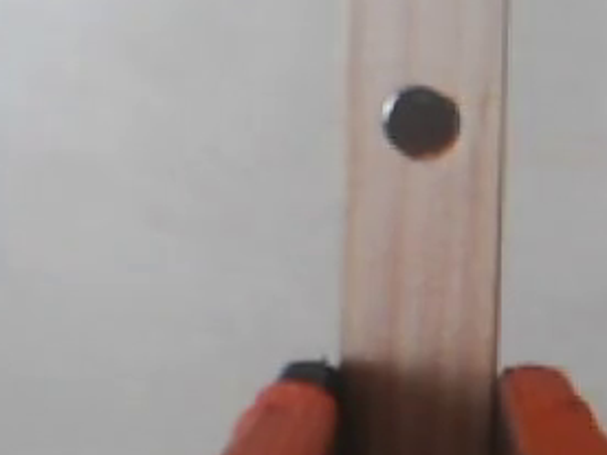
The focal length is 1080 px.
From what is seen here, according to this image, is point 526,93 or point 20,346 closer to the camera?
point 526,93

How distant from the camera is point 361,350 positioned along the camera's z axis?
4.20 inches

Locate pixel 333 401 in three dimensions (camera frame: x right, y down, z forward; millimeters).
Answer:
(3, 17, 106)

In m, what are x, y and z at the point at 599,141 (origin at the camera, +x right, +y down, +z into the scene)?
(0.046, -0.013, 0.165)

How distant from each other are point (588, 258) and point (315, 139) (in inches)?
1.92

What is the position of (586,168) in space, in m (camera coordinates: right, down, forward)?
(0.044, -0.009, 0.167)

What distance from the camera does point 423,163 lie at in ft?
0.333

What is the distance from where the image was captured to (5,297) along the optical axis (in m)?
0.207

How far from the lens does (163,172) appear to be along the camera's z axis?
190mm

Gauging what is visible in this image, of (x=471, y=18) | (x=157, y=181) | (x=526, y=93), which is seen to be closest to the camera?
(x=471, y=18)

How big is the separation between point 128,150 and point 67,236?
2.0cm

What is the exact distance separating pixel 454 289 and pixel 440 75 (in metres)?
0.021

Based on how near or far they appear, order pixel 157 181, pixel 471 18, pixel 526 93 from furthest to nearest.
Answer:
pixel 157 181
pixel 526 93
pixel 471 18

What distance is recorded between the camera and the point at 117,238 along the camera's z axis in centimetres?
19.7

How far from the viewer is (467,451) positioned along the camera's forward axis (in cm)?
10.1

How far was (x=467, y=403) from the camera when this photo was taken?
105 mm

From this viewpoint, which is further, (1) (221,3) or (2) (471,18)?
(1) (221,3)

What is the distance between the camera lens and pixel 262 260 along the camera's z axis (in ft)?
0.619

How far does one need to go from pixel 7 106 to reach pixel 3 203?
18 millimetres

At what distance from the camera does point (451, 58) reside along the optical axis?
0.324 feet

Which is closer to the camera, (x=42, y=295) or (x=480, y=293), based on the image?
(x=480, y=293)

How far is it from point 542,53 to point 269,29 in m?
0.045
